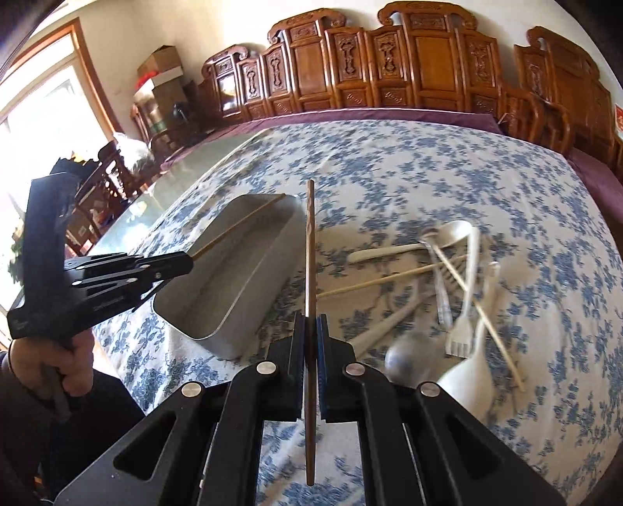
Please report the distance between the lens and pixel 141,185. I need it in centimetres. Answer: Close to 136.5 centimetres.
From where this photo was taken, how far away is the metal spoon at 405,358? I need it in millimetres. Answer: About 188 millimetres from the camera.
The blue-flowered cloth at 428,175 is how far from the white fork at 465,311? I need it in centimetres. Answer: Somewhere around 25.6 centimetres.
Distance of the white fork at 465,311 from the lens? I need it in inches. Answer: Depth: 7.6 inches.
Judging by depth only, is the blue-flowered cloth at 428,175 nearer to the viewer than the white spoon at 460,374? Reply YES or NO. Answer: NO
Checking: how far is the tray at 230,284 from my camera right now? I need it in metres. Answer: Looks like 0.300 metres.
